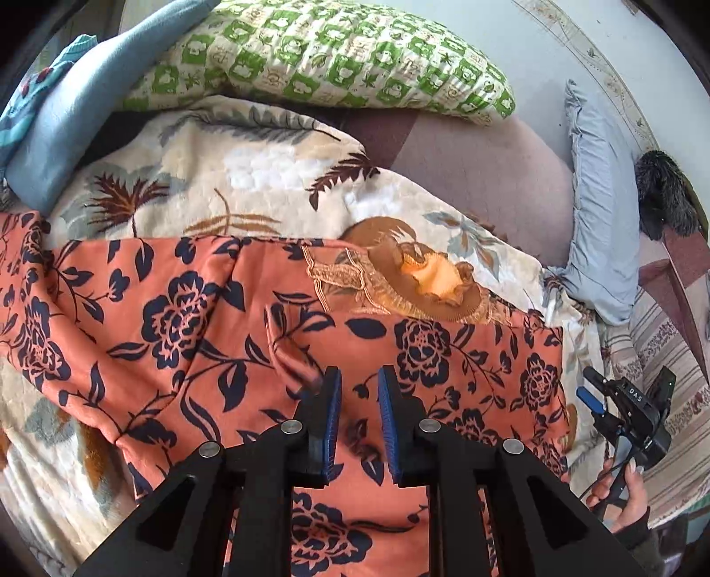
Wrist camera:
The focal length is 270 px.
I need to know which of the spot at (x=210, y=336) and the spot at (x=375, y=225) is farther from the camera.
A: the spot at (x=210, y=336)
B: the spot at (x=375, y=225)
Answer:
B
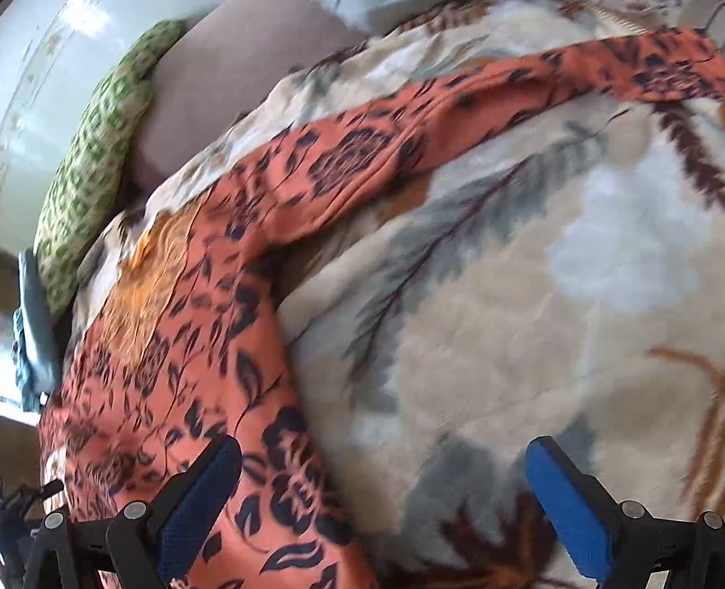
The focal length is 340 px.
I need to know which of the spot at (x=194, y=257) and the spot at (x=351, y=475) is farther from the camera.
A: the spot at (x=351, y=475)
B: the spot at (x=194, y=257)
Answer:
B
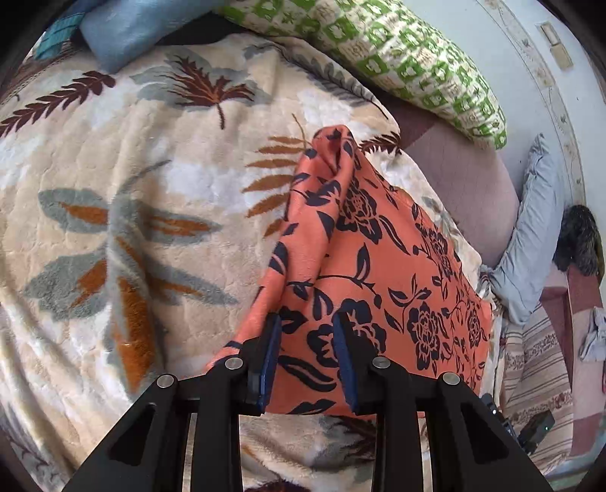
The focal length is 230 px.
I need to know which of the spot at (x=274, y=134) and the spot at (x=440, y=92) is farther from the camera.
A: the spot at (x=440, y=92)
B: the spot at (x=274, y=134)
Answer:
A
